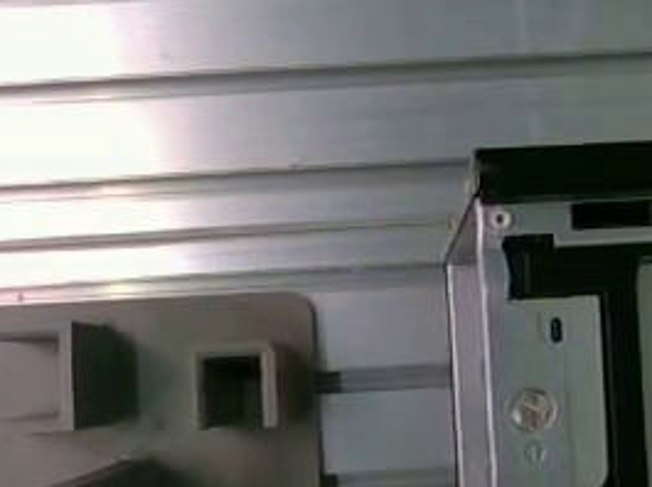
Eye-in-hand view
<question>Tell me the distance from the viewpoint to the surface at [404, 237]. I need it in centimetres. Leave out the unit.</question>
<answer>38.3</answer>
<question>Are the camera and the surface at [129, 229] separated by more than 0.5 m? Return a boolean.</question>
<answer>False</answer>
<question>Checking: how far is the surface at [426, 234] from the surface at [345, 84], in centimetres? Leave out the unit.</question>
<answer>6.8</answer>
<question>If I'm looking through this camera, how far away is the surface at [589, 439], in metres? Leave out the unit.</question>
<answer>0.203</answer>
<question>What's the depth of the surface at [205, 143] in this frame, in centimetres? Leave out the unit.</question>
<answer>39.4</answer>
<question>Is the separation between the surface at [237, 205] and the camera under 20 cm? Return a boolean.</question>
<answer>False</answer>
